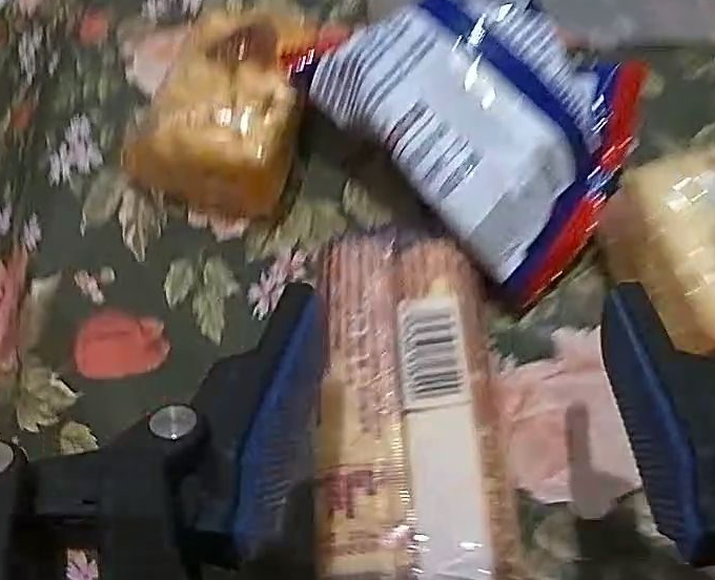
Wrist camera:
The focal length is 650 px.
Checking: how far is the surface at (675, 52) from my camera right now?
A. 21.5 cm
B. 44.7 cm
A

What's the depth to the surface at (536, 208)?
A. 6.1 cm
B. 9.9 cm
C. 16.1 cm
C

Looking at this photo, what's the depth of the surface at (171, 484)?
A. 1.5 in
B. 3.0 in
B

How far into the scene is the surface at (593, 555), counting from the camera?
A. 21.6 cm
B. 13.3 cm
B

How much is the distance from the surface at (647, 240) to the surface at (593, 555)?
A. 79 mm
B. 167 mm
A

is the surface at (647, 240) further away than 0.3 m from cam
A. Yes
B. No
B

